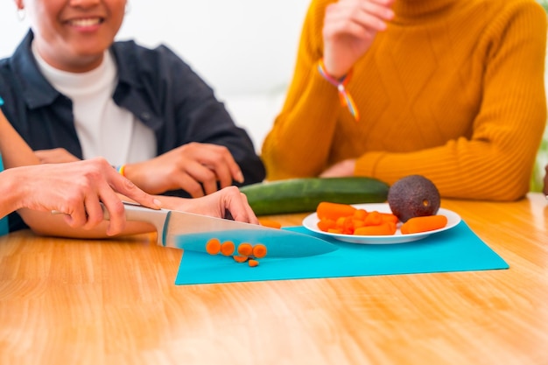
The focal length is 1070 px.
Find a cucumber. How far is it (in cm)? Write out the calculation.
Pixel: (312, 193)
Endpoints: (247, 198), (387, 187)
Apparent size = √((387 - 247)² + (198 - 187)²) = 140 px
Physical size ≈ 20.8 cm
Depth = focal length · physical size / apparent size = 1070 · 20.8 / 140 = 159.0 cm
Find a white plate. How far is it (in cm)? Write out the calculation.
Pixel: (382, 240)
Endpoints: (306, 228), (459, 222)
Apparent size = √((459 - 306)² + (228 - 222)²) = 153 px
Physical size ≈ 19.6 cm
Depth = focal length · physical size / apparent size = 1070 · 19.6 / 153 = 137.1 cm
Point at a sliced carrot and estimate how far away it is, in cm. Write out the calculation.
Pixel: (424, 224)
Endpoints: (400, 228), (446, 220)
Apparent size = √((446 - 400)² + (228 - 220)²) = 47 px
Physical size ≈ 5.9 cm
Depth = focal length · physical size / apparent size = 1070 · 5.9 / 47 = 134.3 cm
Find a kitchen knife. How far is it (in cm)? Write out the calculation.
Pixel: (222, 230)
Endpoints: (103, 213), (334, 249)
Apparent size = √((334 - 103)² + (249 - 213)²) = 234 px
Physical size ≈ 28.2 cm
Depth = focal length · physical size / apparent size = 1070 · 28.2 / 234 = 128.9 cm
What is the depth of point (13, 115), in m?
1.681
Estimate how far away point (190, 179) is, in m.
1.578
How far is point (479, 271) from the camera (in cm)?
121.1
